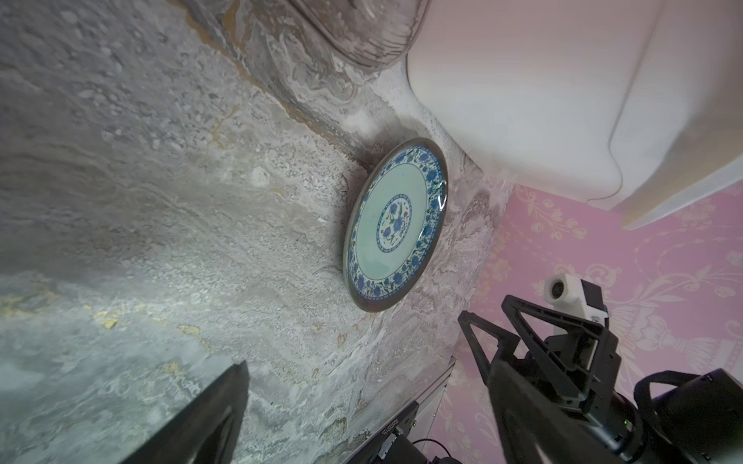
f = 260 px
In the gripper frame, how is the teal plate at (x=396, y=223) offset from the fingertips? right: 0.029 metres, down: 0.021 metres, forward: 0.163 metres
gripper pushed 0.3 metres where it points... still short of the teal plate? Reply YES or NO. NO
